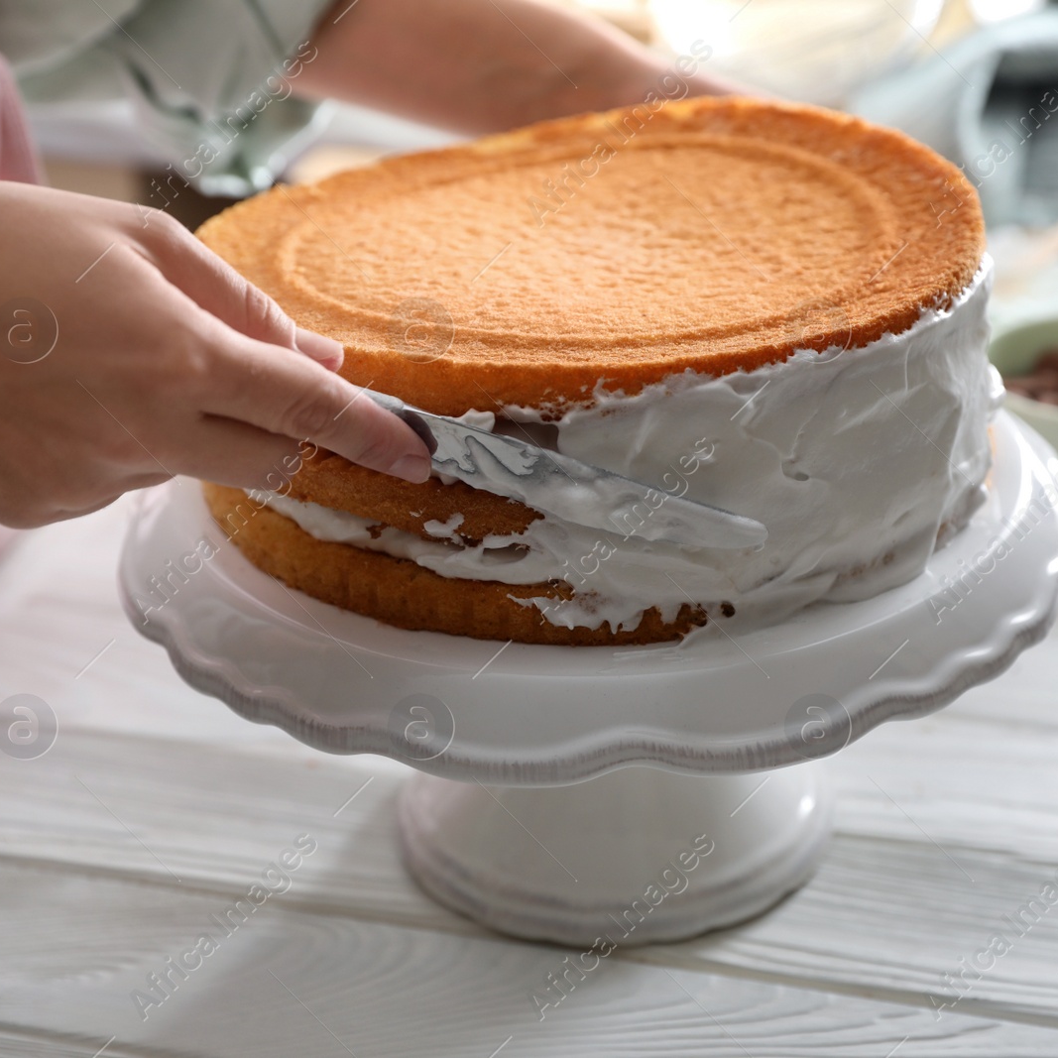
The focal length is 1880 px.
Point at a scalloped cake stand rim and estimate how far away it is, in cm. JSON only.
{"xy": [690, 666], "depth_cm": 52.9}
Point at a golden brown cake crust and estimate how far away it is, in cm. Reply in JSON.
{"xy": [580, 301], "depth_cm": 55.8}
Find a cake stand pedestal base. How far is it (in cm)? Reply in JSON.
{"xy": [616, 852], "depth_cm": 59.9}
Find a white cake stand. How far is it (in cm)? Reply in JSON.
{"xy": [611, 722], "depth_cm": 51.5}
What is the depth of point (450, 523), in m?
0.535
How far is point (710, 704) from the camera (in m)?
0.520
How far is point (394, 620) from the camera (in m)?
0.548
